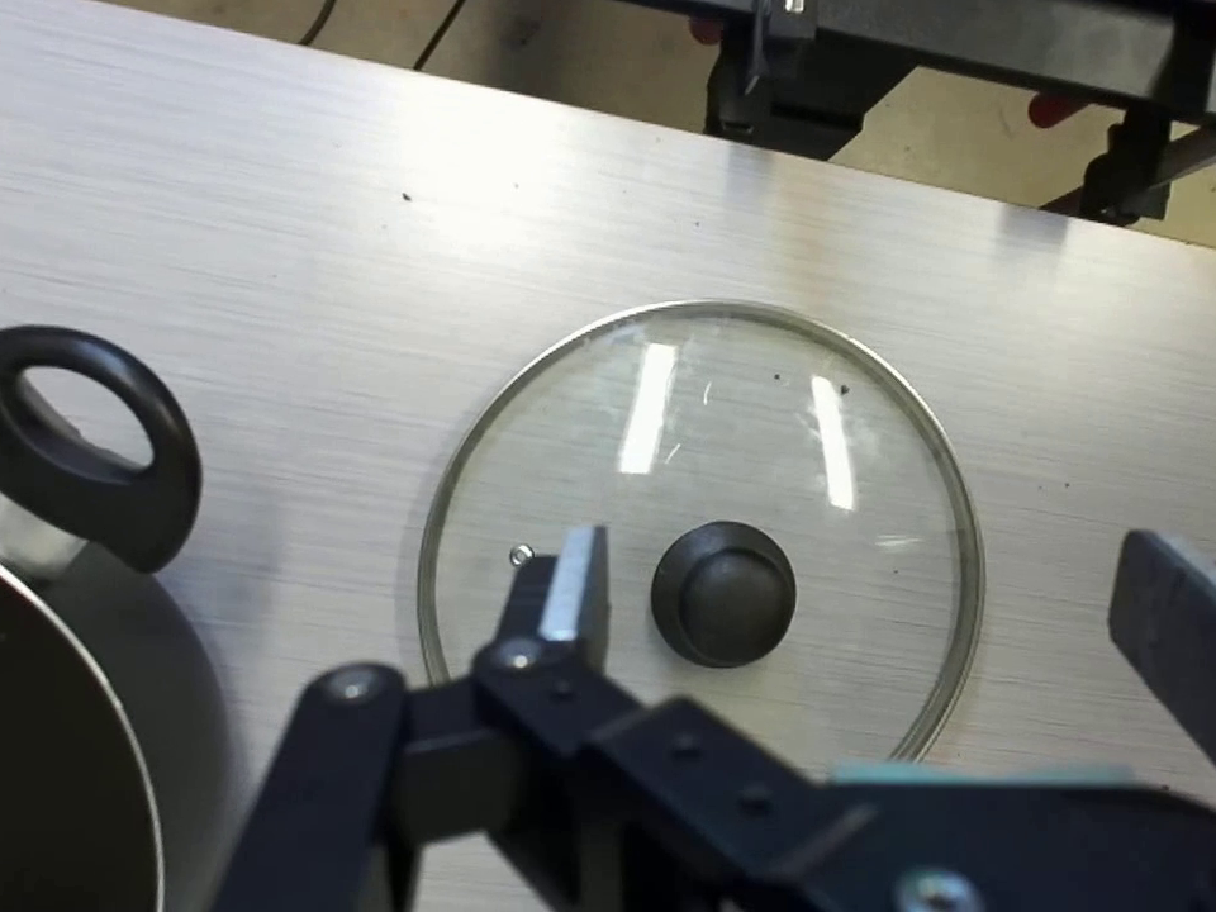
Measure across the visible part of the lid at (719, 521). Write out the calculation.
Actual size ~ 24.7 cm
Edge pixels: (453, 460), (982, 582)
Size in the image = sqrt((982 - 453)**2 + (582 - 460)**2) = 543 px
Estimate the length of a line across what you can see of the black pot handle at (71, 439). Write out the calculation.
Actual size ~ 5.6 cm
Edge pixels: (29, 512), (123, 351)
Size in the image = sqrt((123 - 29)**2 + (512 - 351)**2) = 186 px
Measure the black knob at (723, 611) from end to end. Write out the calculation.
Actual size ~ 5.9 cm
Edge pixels: (723, 521), (723, 666)
Size in the image = 666 - 521 = 145 px
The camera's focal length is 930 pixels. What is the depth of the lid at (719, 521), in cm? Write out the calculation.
Distance from the camera = focal length * actual size / size in the image = 930 * 24.7 / 543 = 42.3 cm
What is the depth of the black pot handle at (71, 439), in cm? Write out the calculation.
Distance from the camera = focal length * actual size / size in the image = 930 * 5.6 / 186 = 28.0 cm
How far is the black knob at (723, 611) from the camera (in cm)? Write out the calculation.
Distance from the camera = focal length * actual size / size in the image = 930 * 5.9 / 145 = 37.8 cm
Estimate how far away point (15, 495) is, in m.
0.28
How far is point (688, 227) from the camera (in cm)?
41.9
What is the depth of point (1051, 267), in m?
0.44
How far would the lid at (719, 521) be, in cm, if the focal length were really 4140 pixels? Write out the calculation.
Distance from the camera = focal length * actual size / size in the image = 4140 * 24.7 / 543 = 188.3 cm
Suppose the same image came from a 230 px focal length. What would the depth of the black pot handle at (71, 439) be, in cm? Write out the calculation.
Distance from the camera = focal length * actual size / size in the image = 230 * 5.6 / 186 = 6.9 cm
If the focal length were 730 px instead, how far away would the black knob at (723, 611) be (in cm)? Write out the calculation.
Distance from the camera = focal length * actual size / size in the image = 730 * 5.9 / 145 = 29.7 cm
